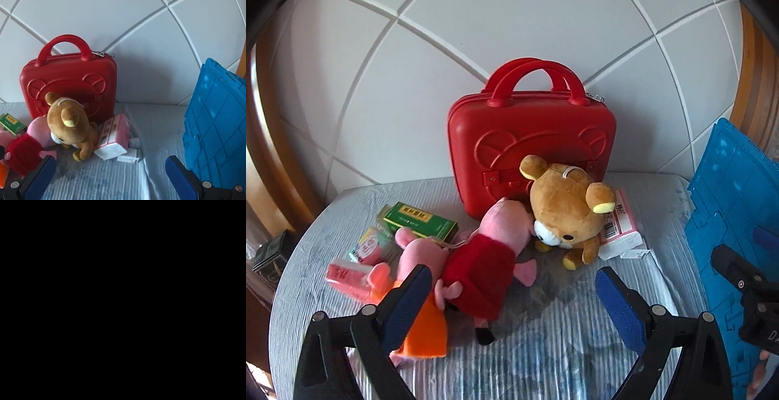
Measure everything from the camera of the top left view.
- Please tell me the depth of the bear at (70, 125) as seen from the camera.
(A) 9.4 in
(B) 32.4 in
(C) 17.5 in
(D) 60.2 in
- A
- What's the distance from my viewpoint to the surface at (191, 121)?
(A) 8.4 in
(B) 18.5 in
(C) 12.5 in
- C
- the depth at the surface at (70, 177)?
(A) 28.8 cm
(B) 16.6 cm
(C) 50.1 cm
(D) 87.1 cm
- A
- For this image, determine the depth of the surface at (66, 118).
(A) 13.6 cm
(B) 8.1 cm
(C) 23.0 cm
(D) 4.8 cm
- C
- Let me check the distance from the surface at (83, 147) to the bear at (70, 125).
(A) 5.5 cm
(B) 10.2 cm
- B
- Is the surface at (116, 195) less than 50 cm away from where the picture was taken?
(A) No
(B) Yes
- B
